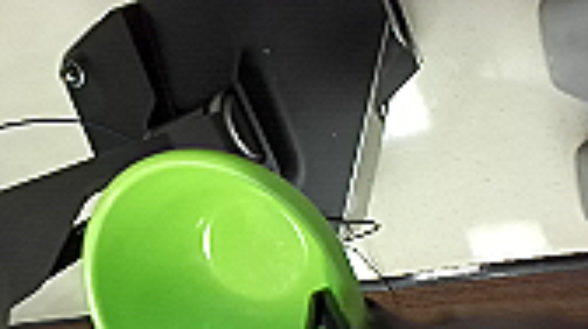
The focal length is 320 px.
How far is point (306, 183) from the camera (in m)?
0.488
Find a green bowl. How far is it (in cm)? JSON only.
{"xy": [222, 250], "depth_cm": 18.0}
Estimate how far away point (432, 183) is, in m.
0.764
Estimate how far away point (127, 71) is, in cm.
59.4
